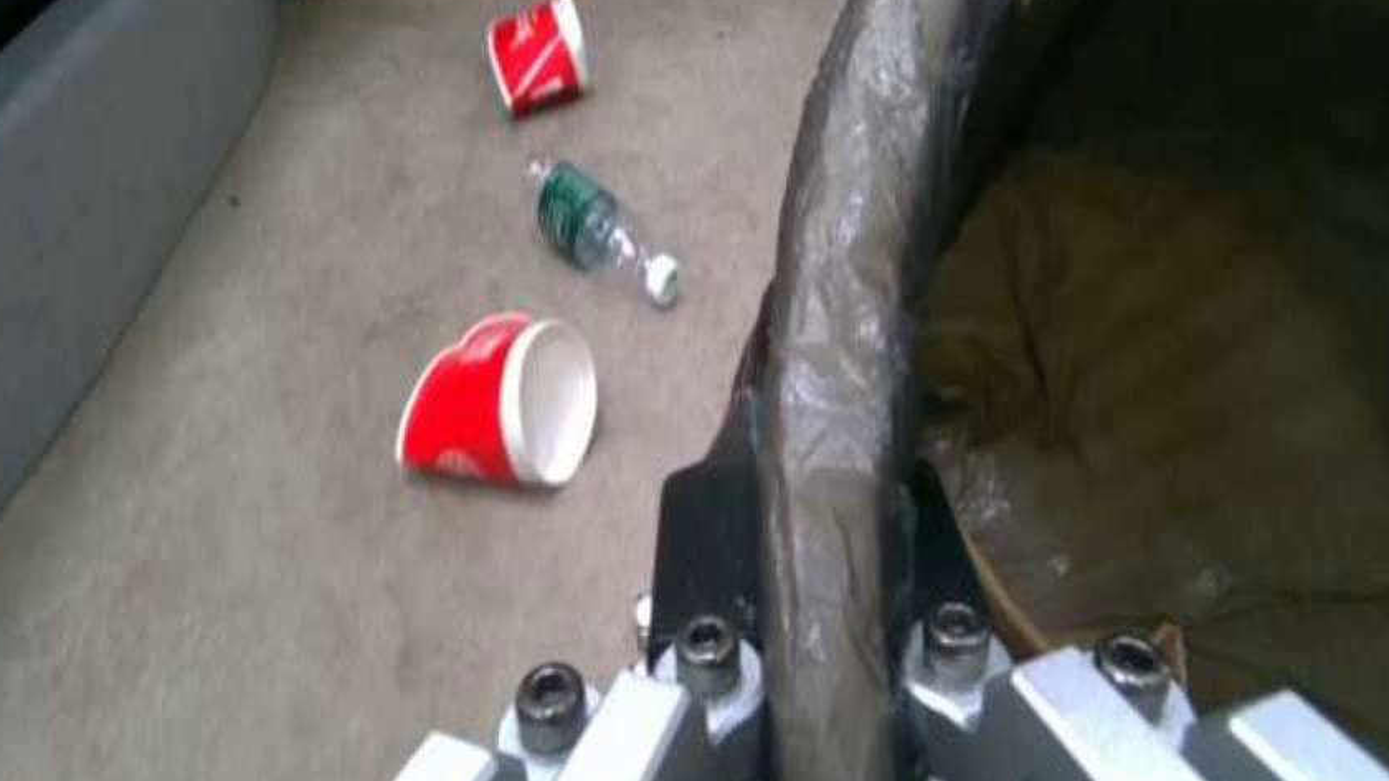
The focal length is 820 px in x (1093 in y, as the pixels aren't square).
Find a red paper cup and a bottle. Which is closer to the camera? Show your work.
Red paper cup: pixel (499, 411), depth ≈ 59.1 cm
Bottle: pixel (587, 230), depth ≈ 78.6 cm
Compare the depths: 59.1 < 78.6
Closer: red paper cup
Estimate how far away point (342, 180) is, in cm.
86.1
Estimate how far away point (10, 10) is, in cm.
58.9
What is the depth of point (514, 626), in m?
0.547
